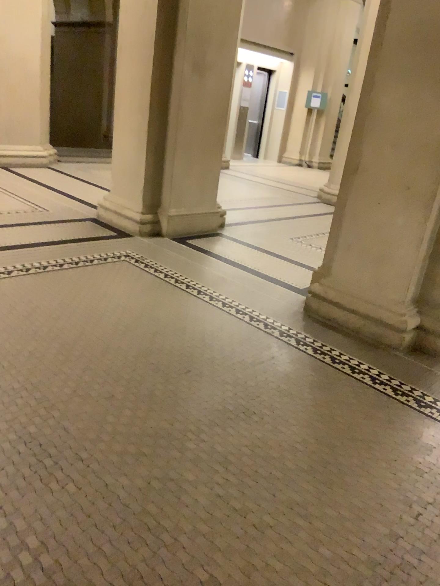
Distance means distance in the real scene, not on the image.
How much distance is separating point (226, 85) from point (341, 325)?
2760 mm

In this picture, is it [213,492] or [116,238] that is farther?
[116,238]

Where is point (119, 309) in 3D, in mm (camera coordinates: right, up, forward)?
(-612, -138, 2992)

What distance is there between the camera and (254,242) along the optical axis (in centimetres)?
469

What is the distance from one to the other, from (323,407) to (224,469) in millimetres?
667

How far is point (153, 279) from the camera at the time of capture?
356 centimetres

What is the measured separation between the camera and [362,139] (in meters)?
3.02

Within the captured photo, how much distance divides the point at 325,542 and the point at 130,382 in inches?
43.3

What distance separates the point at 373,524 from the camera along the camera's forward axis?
165cm

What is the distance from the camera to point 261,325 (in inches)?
120

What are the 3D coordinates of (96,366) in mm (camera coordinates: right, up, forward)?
(-593, -384, 2355)

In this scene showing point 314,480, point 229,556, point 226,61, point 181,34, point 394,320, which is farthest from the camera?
point 226,61

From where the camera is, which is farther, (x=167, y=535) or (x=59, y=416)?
(x=59, y=416)

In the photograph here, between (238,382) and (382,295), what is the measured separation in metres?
1.22

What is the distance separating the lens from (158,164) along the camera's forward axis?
4.59 meters

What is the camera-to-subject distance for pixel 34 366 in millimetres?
2289

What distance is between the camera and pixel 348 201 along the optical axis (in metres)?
3.19

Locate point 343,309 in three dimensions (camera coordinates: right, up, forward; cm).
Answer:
(82, -15, 320)

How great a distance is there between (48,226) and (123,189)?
33.0 inches

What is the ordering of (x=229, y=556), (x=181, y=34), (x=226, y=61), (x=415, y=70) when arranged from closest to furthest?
(x=229, y=556) < (x=415, y=70) < (x=181, y=34) < (x=226, y=61)

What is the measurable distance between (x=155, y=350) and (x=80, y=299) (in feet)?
2.48

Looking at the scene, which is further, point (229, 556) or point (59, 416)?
point (59, 416)

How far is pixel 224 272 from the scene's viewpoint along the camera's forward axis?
3.87 metres
